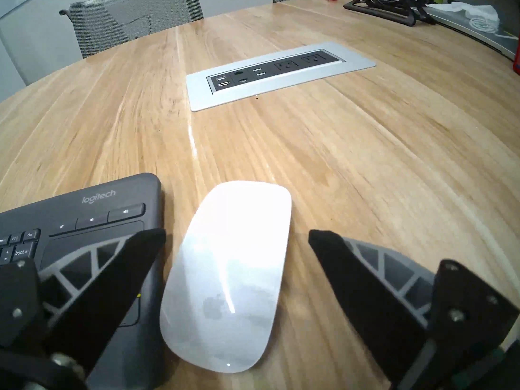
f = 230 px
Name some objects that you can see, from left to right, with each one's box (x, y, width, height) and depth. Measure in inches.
1. white computer mouse: [160, 181, 132, 192], 4.2 in
2. power outlet panel: [208, 50, 136, 42], 12.3 in

